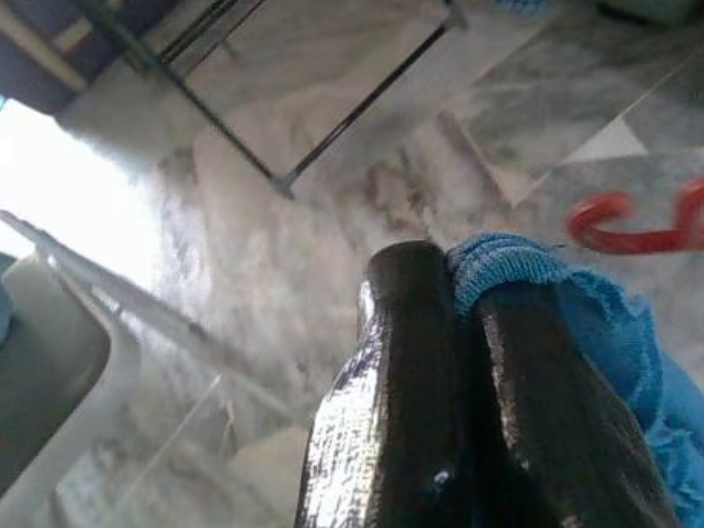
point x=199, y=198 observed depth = 137.3 cm
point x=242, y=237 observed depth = 126.1 cm
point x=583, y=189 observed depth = 97.3 cm
